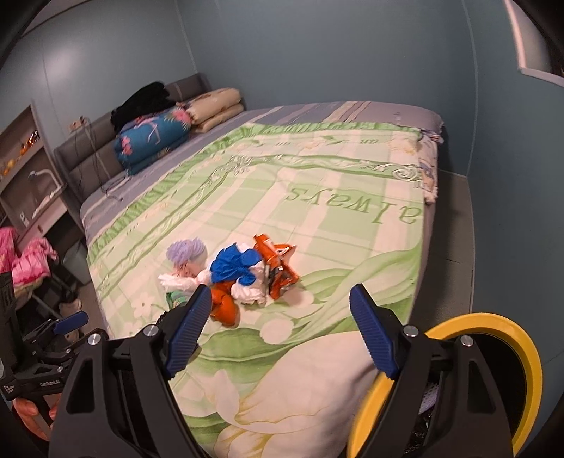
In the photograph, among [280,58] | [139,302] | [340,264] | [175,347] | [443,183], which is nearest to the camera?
[175,347]

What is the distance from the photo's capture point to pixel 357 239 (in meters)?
0.403

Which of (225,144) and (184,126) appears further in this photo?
(184,126)

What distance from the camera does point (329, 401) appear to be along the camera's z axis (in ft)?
0.681

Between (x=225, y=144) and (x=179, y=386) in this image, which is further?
(x=225, y=144)

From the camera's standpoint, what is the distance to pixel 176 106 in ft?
4.691

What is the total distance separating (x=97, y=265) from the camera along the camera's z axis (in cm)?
56.9

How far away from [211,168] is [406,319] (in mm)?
871

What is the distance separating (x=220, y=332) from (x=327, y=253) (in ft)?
0.780

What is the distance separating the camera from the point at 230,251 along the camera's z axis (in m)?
0.373

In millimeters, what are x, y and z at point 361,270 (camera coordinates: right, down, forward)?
(137, 71, 351)

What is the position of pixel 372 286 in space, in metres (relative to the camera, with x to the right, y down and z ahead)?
(0.148, 0.094, 0.324)

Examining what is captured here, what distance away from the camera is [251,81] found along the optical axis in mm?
1735

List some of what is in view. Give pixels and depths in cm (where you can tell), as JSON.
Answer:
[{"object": "blue bag", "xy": [236, 264], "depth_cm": 35.6}, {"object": "shelf", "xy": [25, 166]}]

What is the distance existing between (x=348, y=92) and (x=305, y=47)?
50.4 centimetres

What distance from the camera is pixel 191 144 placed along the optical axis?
1450 millimetres

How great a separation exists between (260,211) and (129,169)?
4.892ft

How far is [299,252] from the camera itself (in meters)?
0.419
